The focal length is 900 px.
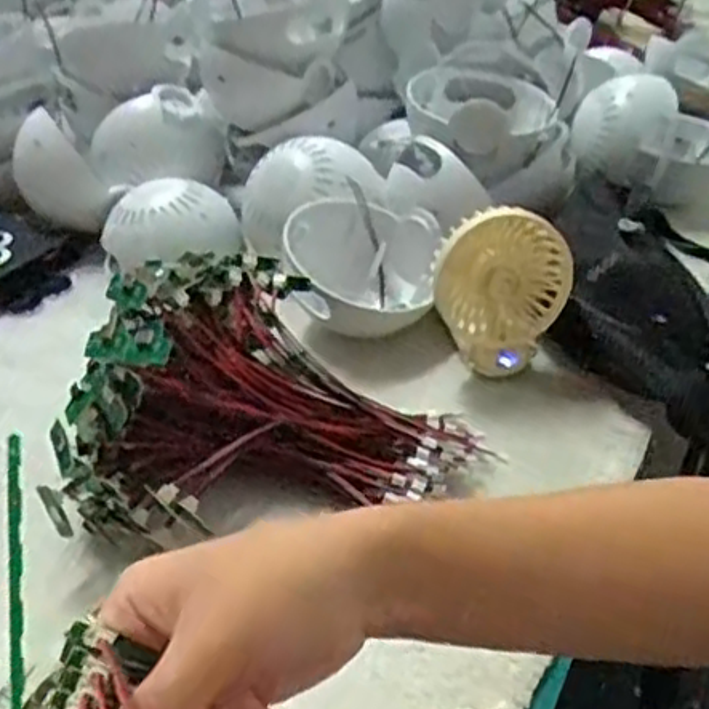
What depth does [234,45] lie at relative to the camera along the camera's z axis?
0.695 metres

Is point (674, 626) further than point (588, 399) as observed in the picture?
No

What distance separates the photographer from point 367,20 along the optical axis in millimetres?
797

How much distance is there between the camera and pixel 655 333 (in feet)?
1.917

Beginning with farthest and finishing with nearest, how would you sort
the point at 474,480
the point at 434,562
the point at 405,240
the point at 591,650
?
1. the point at 405,240
2. the point at 474,480
3. the point at 591,650
4. the point at 434,562

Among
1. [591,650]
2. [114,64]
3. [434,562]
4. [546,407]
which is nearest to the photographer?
[434,562]

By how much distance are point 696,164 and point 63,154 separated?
0.531 meters

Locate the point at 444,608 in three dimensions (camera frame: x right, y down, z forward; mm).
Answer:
(32, 92, 322)

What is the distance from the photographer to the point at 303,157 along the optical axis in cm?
67.4

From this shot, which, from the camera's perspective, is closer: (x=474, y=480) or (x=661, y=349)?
(x=474, y=480)

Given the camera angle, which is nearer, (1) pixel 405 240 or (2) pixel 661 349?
(2) pixel 661 349

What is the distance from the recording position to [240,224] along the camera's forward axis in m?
0.720

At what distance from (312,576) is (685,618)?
0.168 meters

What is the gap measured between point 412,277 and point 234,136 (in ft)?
0.729

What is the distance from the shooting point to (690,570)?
14.20 inches

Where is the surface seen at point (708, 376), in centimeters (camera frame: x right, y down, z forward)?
(22.6, 1.4, 56.8)

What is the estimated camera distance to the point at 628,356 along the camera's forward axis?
0.588 metres

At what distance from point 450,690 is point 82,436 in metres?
0.233

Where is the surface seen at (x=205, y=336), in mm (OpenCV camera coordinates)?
(-83, -10, 501)

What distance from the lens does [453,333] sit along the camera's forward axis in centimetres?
59.6

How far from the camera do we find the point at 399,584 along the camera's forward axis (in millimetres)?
308

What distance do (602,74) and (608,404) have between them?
44.8 cm

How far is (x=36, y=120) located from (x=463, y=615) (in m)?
0.574
